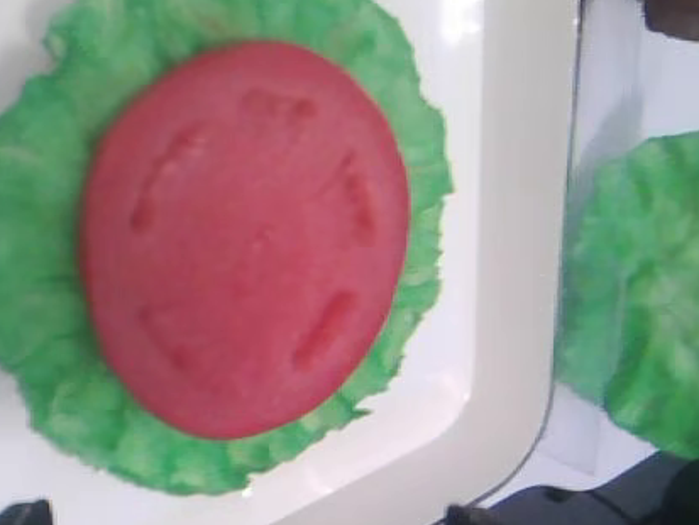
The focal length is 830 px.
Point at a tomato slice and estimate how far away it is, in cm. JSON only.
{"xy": [247, 197], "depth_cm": 16.1}
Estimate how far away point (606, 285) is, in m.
0.29
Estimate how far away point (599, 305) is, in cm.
29.5
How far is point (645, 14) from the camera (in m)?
0.24
